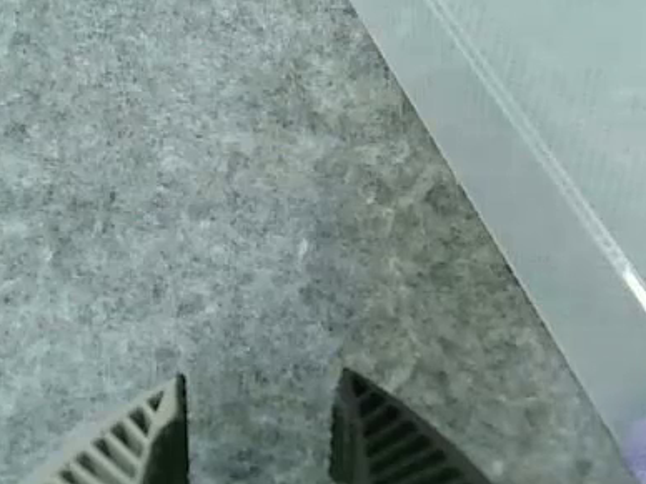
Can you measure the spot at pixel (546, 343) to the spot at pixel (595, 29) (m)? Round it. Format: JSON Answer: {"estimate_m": 0.08}
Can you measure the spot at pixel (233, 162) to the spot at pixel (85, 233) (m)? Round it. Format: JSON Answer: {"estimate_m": 0.04}
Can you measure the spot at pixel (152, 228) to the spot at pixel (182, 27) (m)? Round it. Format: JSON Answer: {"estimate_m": 0.05}
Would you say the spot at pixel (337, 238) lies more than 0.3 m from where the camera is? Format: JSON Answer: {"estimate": false}
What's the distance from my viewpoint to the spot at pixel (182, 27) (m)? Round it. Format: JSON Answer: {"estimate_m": 0.17}
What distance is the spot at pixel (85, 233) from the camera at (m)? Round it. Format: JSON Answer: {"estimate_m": 0.15}
